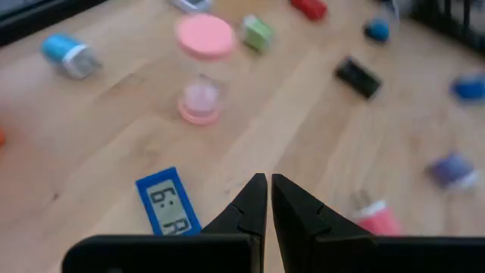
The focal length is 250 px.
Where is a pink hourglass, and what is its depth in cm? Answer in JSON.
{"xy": [201, 68], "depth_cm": 29.4}
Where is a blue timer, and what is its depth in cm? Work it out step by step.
Pixel: (168, 201)
Opposite edges: (147, 214), (188, 198)
Apparent size = sqrt((188 - 147)**2 + (214 - 198)**2) = 44 px
Physical size ~ 3.4 cm
Depth = focal length * physical size / apparent size = 250 * 3.4 / 44 = 19.3 cm
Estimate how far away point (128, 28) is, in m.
0.301
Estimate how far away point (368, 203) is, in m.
0.252
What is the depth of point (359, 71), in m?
0.330
